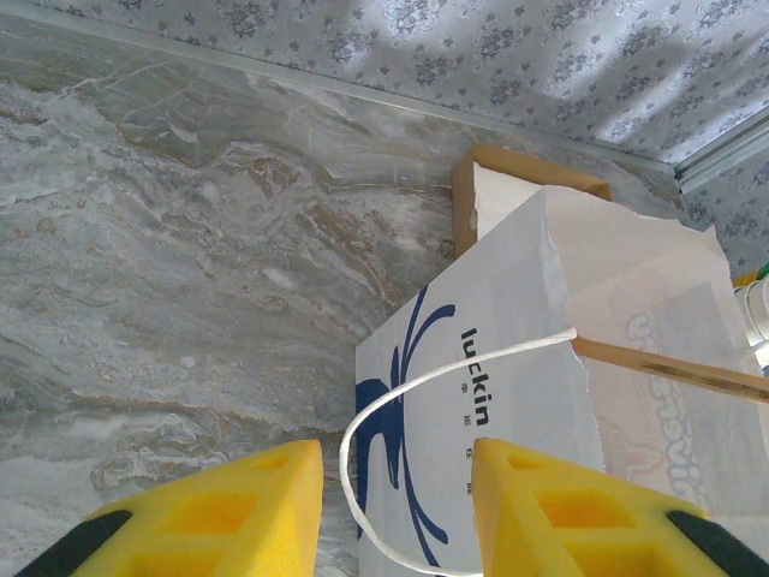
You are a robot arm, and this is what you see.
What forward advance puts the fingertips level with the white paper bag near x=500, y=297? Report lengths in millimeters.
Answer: 144
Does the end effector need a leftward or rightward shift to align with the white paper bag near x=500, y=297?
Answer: right
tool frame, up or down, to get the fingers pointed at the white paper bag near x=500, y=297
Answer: down
